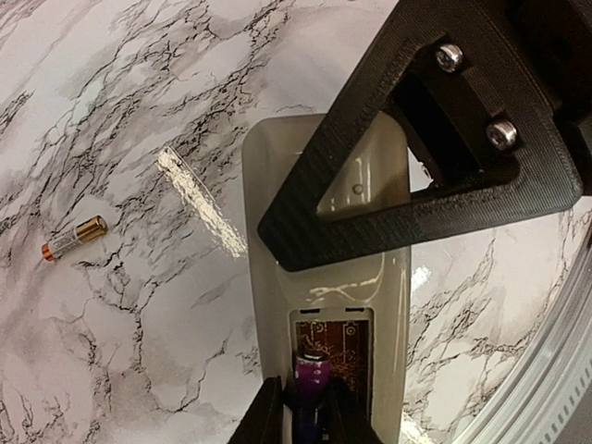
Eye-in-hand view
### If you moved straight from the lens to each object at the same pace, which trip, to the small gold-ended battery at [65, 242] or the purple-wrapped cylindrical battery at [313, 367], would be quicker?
The purple-wrapped cylindrical battery.

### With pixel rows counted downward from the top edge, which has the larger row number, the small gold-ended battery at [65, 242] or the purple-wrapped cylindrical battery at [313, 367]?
The purple-wrapped cylindrical battery.

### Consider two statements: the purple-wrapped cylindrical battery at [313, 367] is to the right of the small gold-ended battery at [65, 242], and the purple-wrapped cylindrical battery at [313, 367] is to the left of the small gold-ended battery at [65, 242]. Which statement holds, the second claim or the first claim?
The first claim.

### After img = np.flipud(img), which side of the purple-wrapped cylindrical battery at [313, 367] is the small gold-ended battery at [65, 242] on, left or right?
Left.

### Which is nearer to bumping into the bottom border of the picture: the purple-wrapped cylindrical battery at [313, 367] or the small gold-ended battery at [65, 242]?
The purple-wrapped cylindrical battery.

